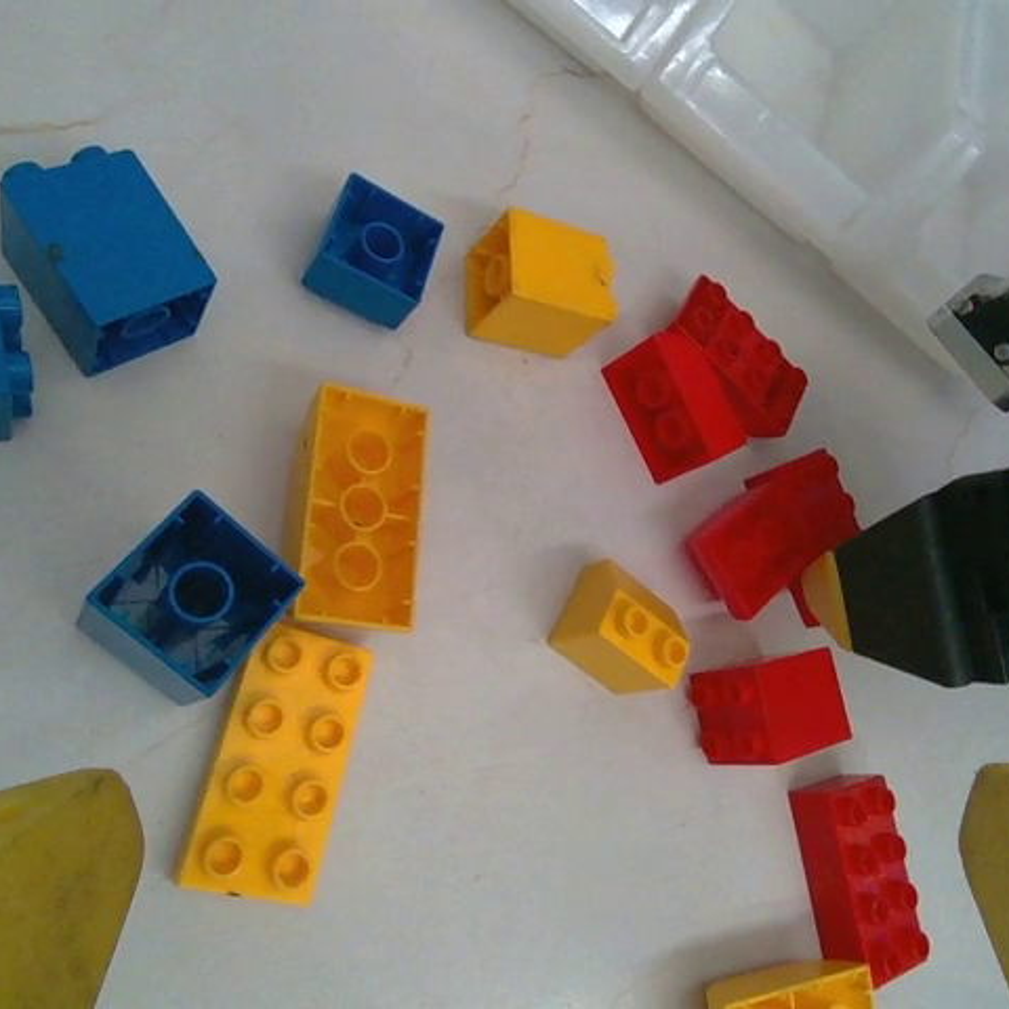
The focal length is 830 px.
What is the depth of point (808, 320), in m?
0.376
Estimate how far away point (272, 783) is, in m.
0.200
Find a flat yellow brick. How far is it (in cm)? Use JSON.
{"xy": [272, 770], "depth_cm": 20.1}
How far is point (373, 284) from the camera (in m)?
0.236
